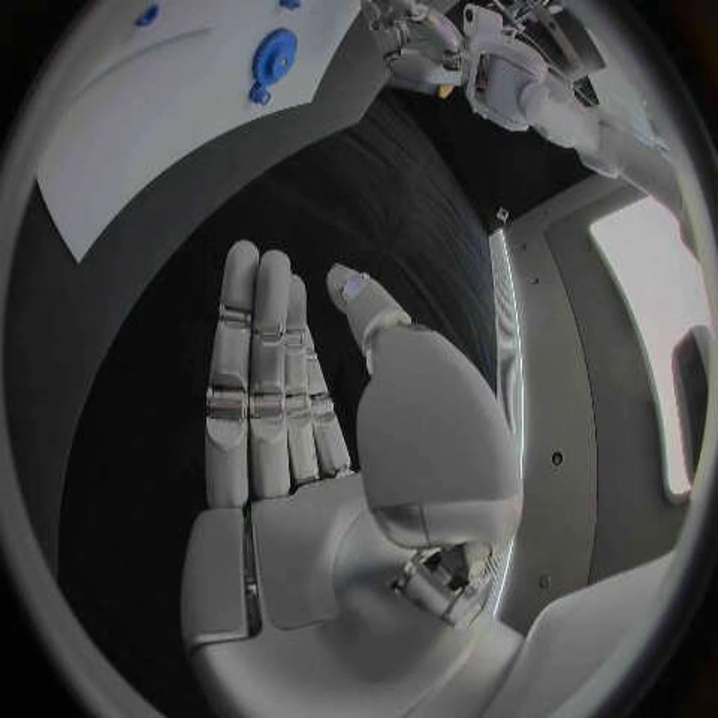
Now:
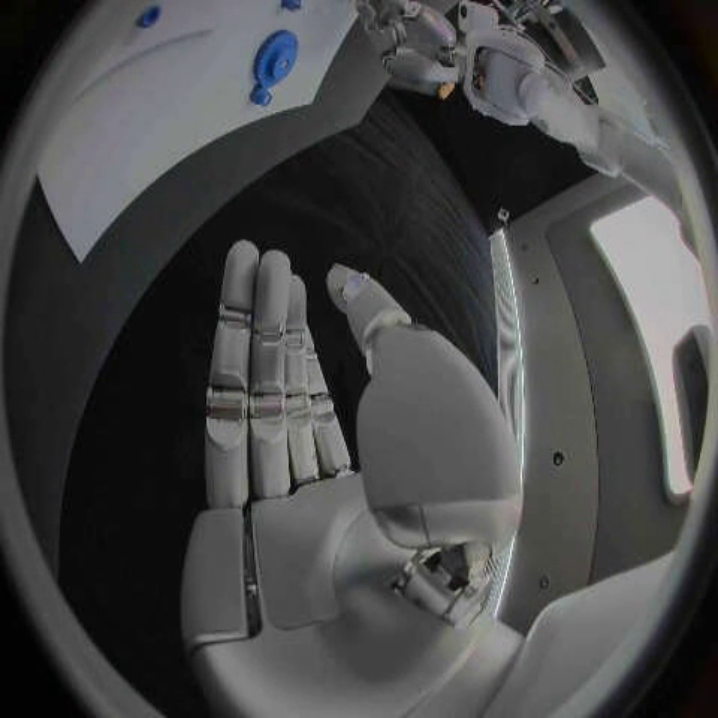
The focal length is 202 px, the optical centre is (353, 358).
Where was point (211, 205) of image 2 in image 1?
[210, 204]
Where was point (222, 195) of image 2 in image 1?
[221, 194]
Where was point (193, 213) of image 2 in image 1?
[192, 212]
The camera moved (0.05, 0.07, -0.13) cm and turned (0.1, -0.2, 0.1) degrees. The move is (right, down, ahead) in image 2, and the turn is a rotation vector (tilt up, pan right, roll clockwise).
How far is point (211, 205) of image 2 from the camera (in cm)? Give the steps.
Same point in image 1: (210, 204)
Lens distortion: too large to triangulate
Depth by eye ≈ 24.2 cm
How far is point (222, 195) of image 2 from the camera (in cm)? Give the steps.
Same point in image 1: (221, 194)
Lens distortion: too large to triangulate
Depth by eye ≈ 25.1 cm
